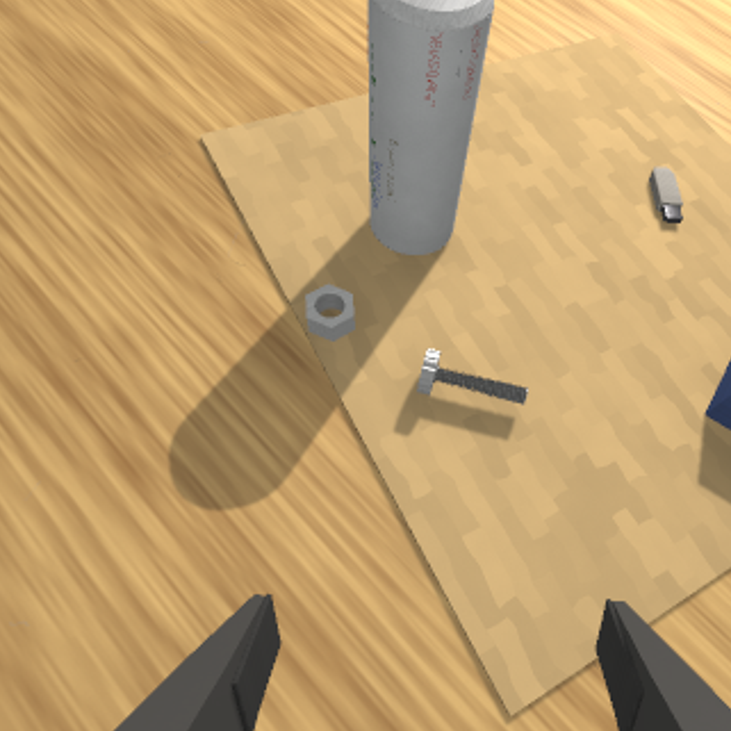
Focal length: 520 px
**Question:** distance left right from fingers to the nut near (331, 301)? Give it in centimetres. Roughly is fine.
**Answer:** 6 centimetres to the left, roughly.

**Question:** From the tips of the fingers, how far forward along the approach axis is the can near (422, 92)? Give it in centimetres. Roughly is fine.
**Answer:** That'd be 18 centimetres.

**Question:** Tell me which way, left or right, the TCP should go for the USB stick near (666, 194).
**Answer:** Should be right.

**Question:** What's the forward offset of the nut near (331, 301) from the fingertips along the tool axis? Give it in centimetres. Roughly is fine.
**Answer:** The nut near (331, 301): 21 centimetres.

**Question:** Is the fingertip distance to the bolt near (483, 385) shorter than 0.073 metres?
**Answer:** No

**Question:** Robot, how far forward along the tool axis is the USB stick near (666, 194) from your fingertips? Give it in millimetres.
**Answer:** 310 millimetres or so.

